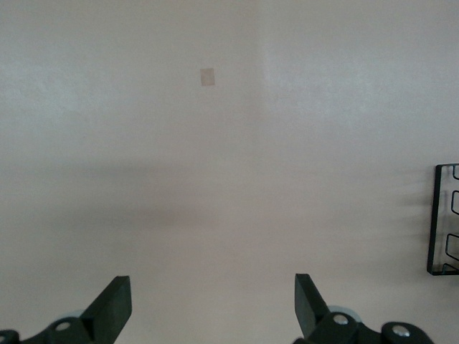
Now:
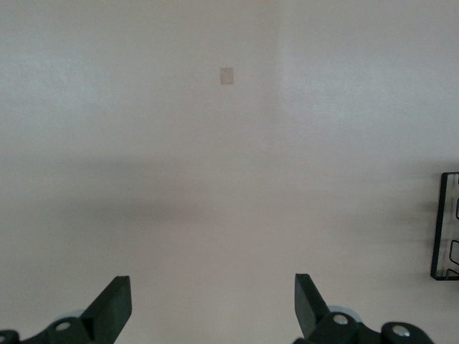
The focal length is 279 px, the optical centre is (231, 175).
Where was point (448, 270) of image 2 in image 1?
[445, 265]
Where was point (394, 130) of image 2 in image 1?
[381, 124]
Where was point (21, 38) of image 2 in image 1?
out of view
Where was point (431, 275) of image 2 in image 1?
[427, 270]
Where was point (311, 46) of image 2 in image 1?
[292, 43]
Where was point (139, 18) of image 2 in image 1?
[115, 23]
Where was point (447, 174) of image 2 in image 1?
[441, 166]
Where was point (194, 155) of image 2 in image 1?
[179, 158]
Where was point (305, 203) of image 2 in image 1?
[295, 202]
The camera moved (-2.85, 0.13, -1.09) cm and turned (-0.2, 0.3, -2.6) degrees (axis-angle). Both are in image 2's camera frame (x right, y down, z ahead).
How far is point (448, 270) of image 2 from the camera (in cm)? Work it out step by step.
In image 1: (445, 265)
Lens distortion: small
Corrected for the turn = (445, 265) rotated by (0.2, -0.3, 2.6) degrees = (438, 273)
Parallax in x = 438 - 448 = -10 px
Pixels from centre = 438 - 231 = 207 px
Depth = (focal length · move right - pixels from centre · move ahead) / parallax = (279 · (-2.85) - 207 · (-1.09)) / (-10) = (-795.15 - (-225.63)) / (-10) = -569.52 / (-10) = 57.0 cm
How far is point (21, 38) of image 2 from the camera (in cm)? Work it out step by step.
In image 1: out of view, so can't triangulate
Depth by eye ≈ 48.7 cm
